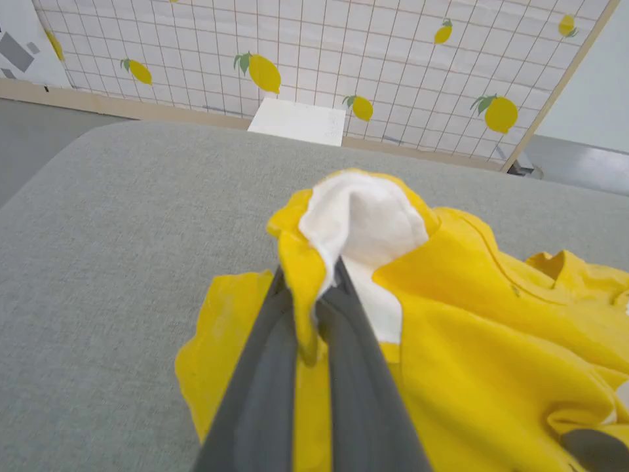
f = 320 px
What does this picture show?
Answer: A gripper is over a crumpled yellow and white garment or cloth on a grey surface, with a lemon-patterned panel behind it.
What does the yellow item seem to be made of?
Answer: It seems to be made of soft fabric.
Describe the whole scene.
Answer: Dark gripper fingers reach in from the bottom of the view and seem to be pinching a bunched-up yellow cloth with some white parts. The cloth lies on a plain grey surface. Behind it stands a white panel with a grid of thin lines and printed lemons, with a light wood-coloured edge.
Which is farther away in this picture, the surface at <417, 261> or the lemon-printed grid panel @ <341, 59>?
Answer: the lemon-printed grid panel @ <341, 59>
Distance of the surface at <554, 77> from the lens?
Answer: 710 millimeters
